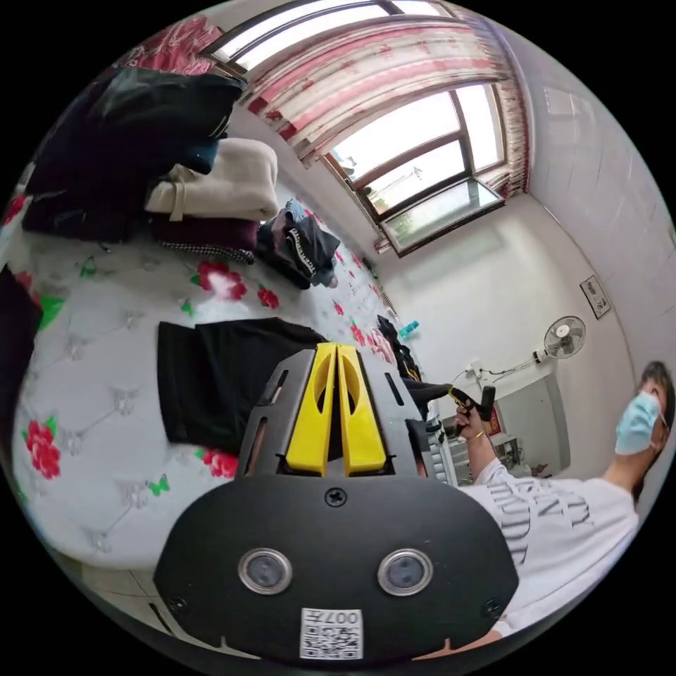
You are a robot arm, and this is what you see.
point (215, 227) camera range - 33.4cm
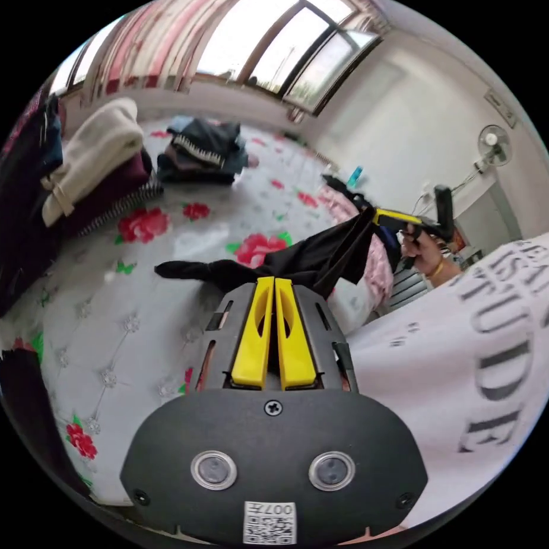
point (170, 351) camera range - 24.6cm
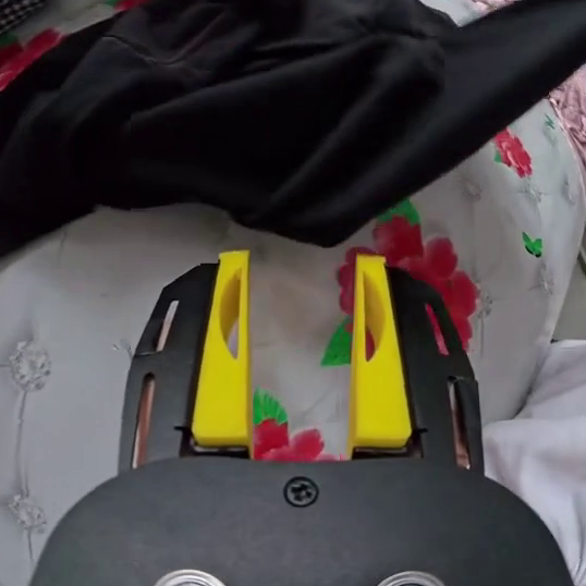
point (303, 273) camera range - 20.4cm
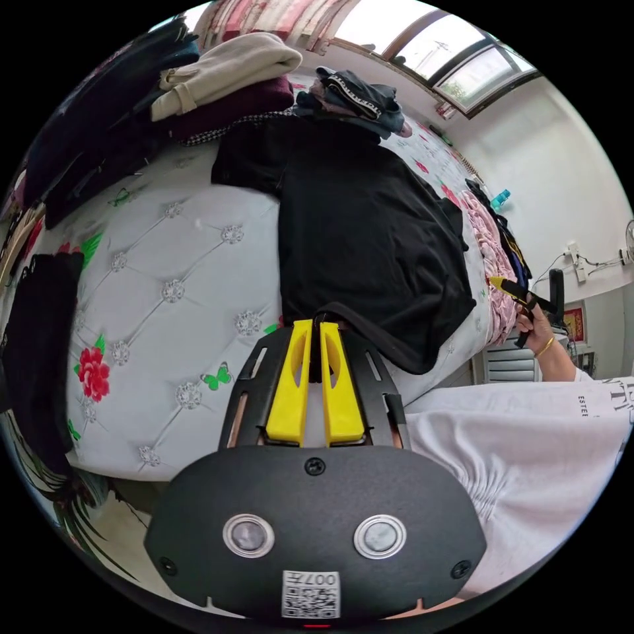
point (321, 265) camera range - 26.5cm
